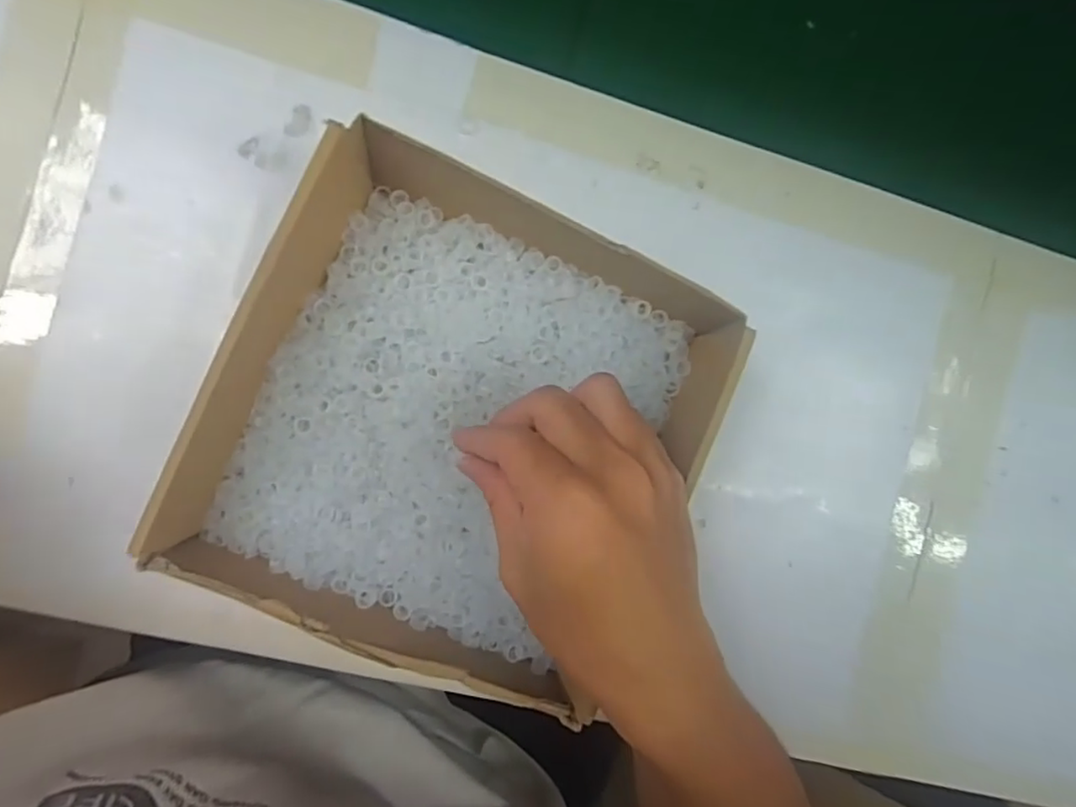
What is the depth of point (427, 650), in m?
0.249
